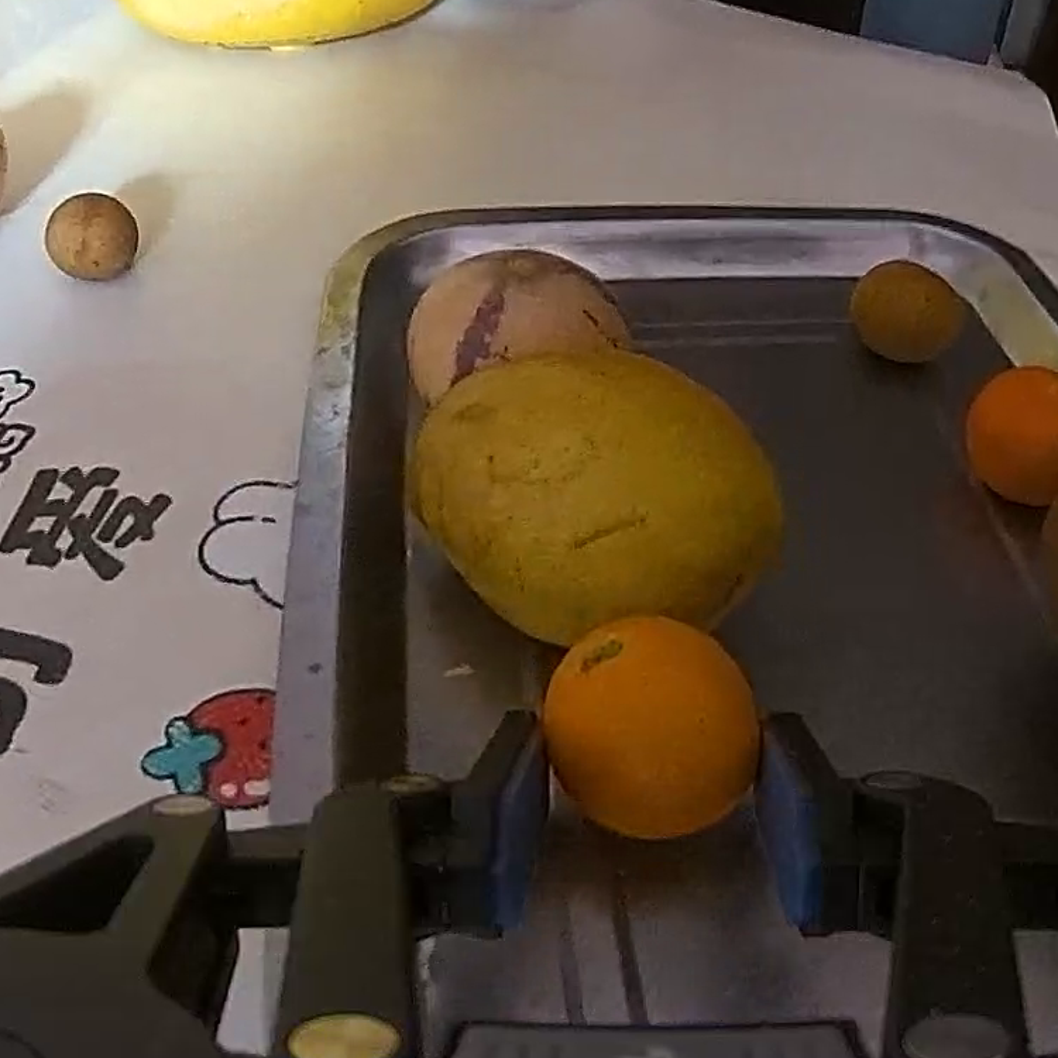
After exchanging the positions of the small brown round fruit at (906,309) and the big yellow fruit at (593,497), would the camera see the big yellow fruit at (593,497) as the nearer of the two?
No.
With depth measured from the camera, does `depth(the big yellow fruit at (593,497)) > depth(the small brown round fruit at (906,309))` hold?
No.
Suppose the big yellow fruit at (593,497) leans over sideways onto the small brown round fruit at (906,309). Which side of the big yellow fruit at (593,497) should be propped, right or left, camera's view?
Right.
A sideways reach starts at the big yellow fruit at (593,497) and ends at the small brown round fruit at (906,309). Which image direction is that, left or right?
Right.
